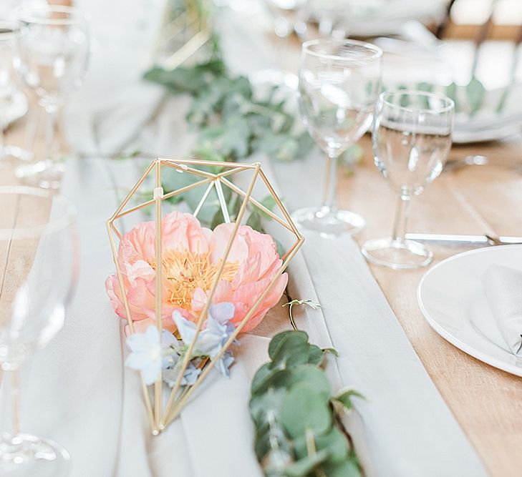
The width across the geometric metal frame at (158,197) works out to 11 centimetres.
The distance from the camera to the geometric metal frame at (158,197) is 75 centimetres.
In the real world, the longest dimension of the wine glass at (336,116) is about 17 centimetres.
